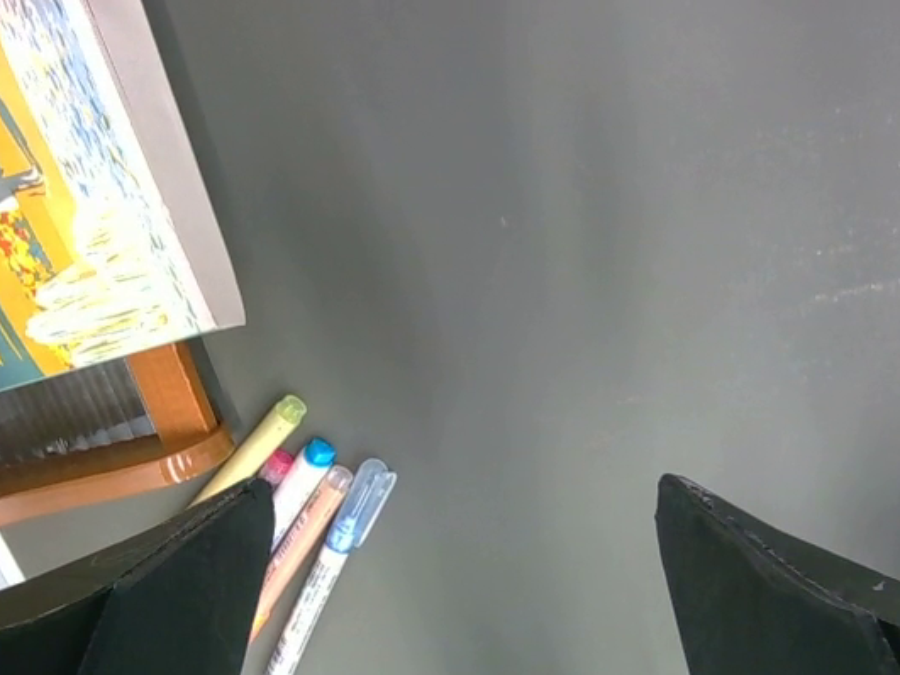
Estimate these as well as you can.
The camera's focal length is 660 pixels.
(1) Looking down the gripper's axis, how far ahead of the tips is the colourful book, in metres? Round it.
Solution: roughly 0.08 meters
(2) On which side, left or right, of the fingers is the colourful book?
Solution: left
